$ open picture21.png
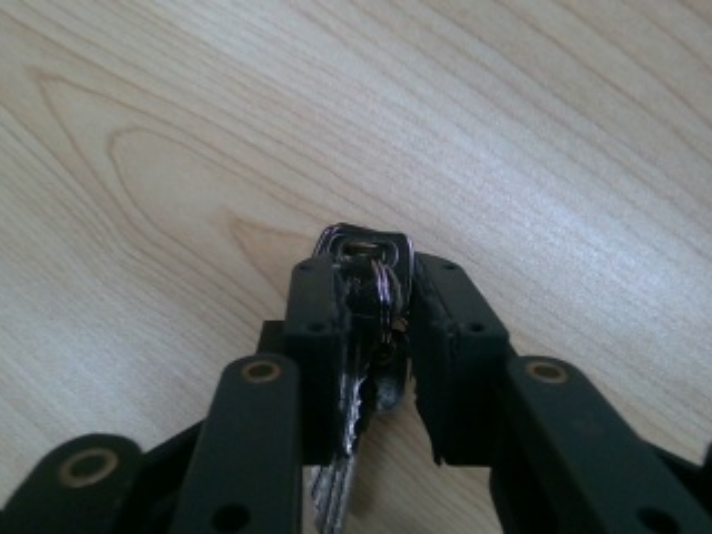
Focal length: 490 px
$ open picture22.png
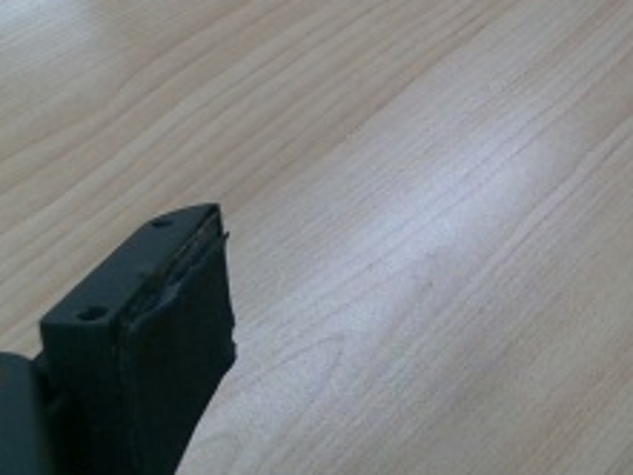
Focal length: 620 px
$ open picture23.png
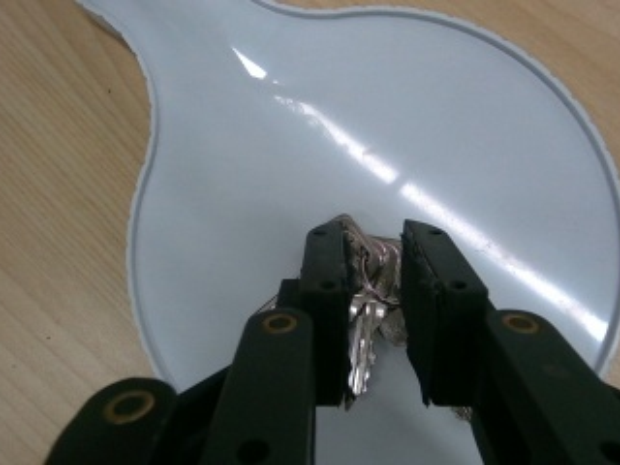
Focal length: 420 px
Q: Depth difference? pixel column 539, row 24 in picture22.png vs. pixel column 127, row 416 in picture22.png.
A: 0.162 meters
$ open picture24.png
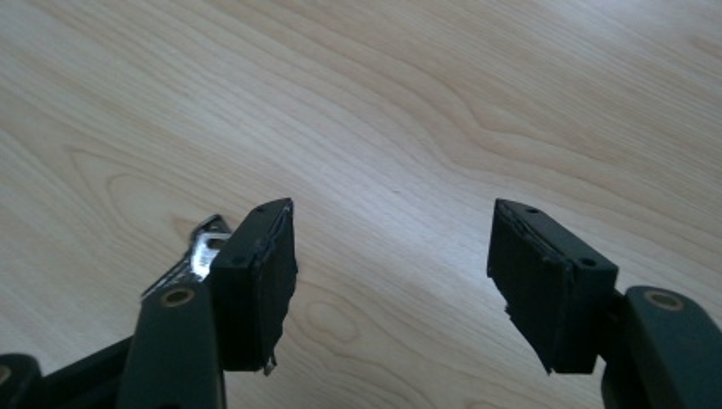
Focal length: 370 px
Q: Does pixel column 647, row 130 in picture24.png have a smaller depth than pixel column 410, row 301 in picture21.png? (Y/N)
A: N
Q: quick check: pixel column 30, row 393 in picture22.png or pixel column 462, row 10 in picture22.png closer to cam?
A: Pixel column 30, row 393 in picture22.png
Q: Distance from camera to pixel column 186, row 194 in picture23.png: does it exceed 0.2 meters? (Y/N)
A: N
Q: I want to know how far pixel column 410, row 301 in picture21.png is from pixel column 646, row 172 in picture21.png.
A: 0.070 meters
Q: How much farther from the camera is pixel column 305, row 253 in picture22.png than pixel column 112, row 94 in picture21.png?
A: 0.071 meters
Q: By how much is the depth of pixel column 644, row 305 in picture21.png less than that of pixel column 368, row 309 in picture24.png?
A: 0.046 meters
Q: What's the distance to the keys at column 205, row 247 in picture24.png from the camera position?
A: 0.172 meters
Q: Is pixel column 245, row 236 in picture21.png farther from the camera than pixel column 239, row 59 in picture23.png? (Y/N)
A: N
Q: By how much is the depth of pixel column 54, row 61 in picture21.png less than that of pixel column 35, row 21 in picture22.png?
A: 0.125 meters
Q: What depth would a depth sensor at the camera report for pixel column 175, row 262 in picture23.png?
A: 0.154 meters
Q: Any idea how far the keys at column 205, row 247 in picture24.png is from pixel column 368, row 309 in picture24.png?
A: 0.081 meters
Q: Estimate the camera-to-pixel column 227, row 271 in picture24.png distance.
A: 0.068 meters
